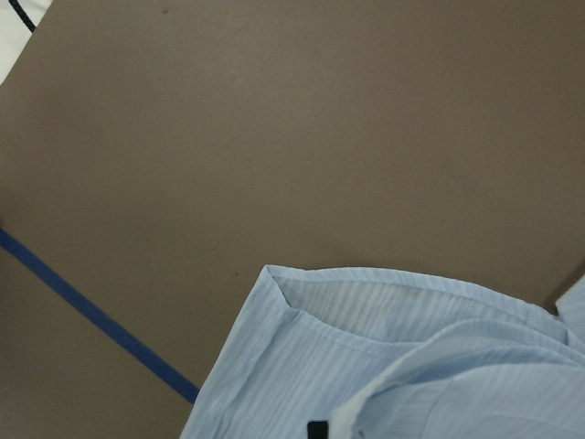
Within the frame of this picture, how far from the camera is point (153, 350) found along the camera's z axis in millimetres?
259

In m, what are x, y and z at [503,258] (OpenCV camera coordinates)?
(0.111, 0.021, 0.223)

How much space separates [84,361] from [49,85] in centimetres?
18.4

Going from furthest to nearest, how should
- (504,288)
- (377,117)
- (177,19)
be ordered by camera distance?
(177,19) → (377,117) → (504,288)

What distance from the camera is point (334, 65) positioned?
0.819ft

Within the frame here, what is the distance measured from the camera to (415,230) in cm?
23.4

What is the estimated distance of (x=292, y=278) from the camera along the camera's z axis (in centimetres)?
24.5

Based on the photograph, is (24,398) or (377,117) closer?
(377,117)

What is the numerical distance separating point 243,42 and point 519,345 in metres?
0.233

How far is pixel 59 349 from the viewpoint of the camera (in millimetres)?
270

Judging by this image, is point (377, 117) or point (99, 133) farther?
point (99, 133)

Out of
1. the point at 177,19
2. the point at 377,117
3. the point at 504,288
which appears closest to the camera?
the point at 504,288

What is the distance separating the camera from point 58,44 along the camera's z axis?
0.287m

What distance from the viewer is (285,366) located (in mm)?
242

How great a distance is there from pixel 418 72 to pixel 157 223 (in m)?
0.179

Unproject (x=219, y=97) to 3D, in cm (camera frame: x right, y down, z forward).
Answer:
(-4.6, -7.5, 26.2)

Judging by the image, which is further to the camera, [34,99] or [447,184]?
[34,99]

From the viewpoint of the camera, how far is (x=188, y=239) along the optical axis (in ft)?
0.853

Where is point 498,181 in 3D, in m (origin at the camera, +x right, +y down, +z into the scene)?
(0.110, -0.020, 0.226)

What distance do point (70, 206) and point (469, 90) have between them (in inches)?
9.93

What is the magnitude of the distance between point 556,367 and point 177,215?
0.739 ft

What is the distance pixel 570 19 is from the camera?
0.713ft

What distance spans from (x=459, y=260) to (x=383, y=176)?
0.202 ft
